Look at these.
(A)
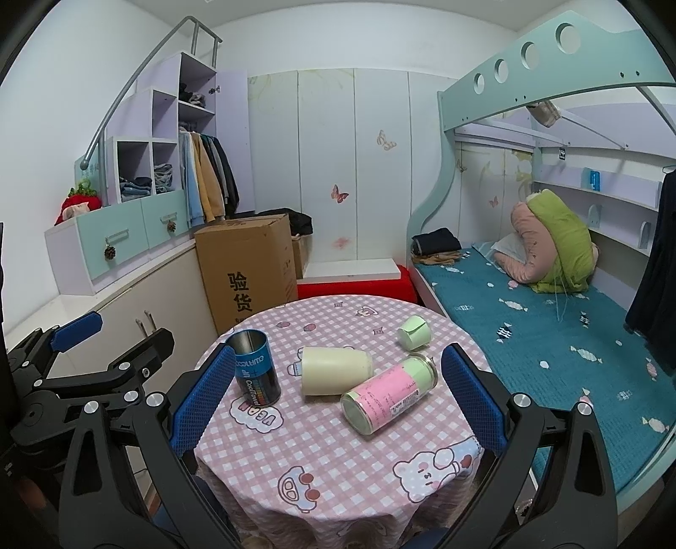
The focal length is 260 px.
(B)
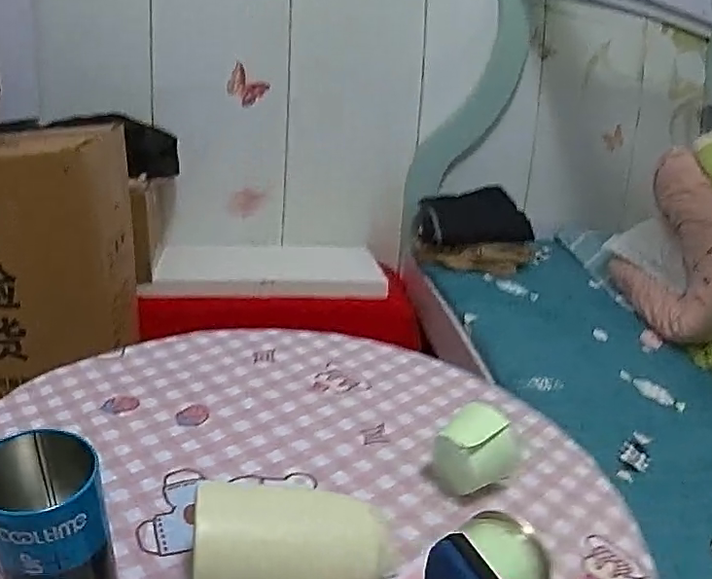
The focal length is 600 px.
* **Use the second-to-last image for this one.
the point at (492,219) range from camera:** 180.7 centimeters
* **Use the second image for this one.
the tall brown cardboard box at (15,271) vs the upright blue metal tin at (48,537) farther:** The tall brown cardboard box
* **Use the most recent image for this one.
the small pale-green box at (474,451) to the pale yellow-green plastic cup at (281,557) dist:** 17.3 centimeters
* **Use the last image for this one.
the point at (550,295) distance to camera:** 159.2 centimeters
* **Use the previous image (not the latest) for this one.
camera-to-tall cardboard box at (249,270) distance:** 121.9 centimeters
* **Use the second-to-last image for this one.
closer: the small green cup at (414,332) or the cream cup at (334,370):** The cream cup
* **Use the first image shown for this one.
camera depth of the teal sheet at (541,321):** 91.7 centimeters
